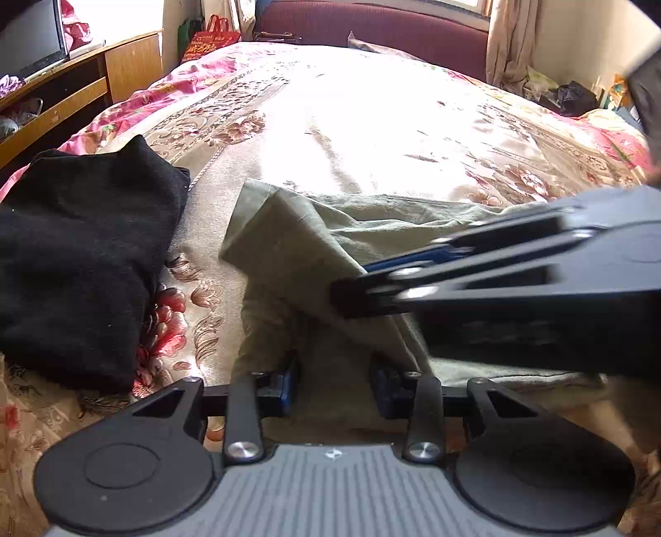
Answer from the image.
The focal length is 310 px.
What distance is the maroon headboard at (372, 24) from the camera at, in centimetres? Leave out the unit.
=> 148.6
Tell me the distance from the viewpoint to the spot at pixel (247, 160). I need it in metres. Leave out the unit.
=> 0.311
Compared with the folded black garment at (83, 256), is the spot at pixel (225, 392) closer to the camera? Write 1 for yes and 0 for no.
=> 1
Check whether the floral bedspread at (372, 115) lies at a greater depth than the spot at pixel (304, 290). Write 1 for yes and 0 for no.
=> 1
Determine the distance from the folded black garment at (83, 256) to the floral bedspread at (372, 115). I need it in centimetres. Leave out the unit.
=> 41.2
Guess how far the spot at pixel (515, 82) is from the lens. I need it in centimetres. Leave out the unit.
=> 153.1
